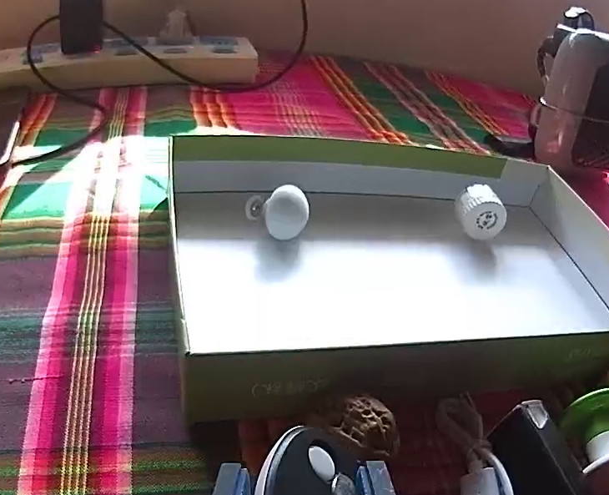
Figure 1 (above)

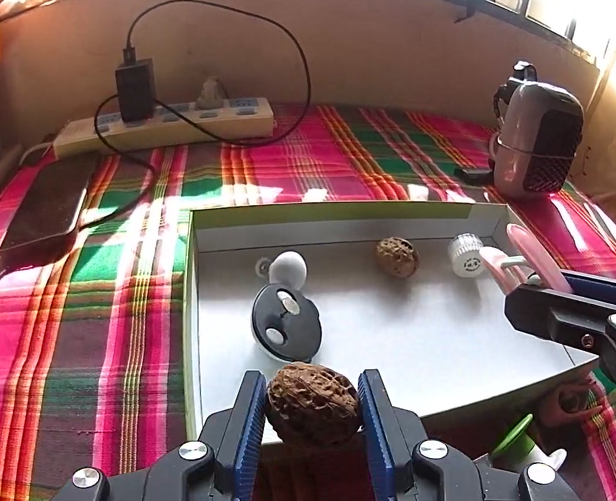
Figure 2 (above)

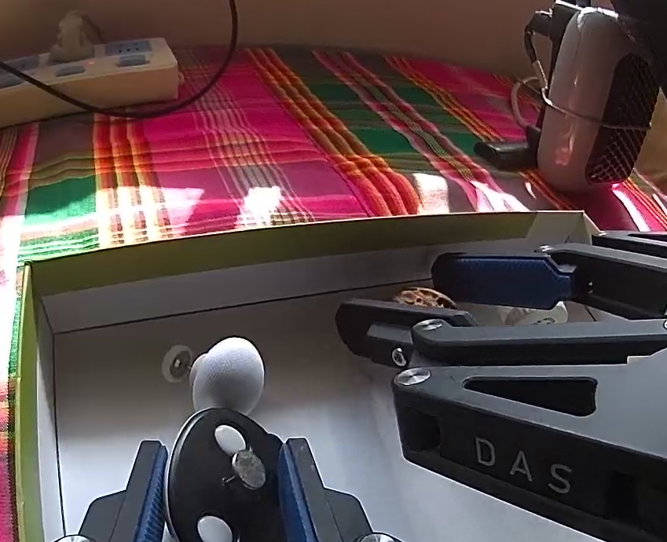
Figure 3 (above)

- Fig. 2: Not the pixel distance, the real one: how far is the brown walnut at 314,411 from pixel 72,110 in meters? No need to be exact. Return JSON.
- {"answer_m": 0.52}
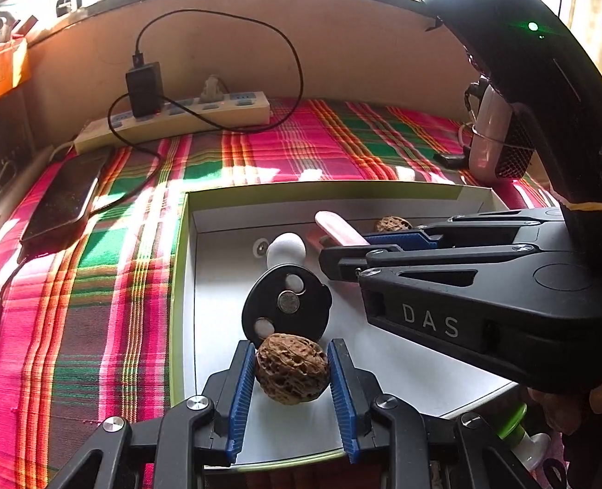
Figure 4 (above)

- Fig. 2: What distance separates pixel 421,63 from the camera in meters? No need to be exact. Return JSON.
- {"answer_m": 0.48}
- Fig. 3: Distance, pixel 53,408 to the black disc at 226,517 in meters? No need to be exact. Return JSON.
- {"answer_m": 0.07}
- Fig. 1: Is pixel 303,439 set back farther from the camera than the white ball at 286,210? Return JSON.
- {"answer": false}
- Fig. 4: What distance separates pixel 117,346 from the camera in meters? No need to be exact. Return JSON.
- {"answer_m": 0.12}
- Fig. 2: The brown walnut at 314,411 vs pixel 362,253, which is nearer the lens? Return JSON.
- {"answer": "brown walnut at 314,411"}
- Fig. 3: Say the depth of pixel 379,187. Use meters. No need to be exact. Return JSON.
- {"answer_m": 0.25}
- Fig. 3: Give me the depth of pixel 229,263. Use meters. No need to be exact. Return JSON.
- {"answer_m": 0.16}
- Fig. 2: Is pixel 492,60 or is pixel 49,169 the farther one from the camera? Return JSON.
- {"answer": "pixel 492,60"}
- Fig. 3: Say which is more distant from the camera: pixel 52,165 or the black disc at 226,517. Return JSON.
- {"answer": "pixel 52,165"}
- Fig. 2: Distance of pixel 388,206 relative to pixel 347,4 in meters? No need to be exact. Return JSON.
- {"answer_m": 0.35}
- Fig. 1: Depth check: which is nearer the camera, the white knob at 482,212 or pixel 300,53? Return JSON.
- {"answer": "white knob at 482,212"}
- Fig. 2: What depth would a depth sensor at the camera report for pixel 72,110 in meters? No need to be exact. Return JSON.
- {"answer_m": 0.41}
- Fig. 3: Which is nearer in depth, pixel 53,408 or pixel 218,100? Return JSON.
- {"answer": "pixel 53,408"}
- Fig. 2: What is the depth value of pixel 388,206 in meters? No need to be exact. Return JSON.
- {"answer_m": 0.24}
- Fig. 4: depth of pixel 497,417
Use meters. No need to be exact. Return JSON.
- {"answer_m": 0.11}
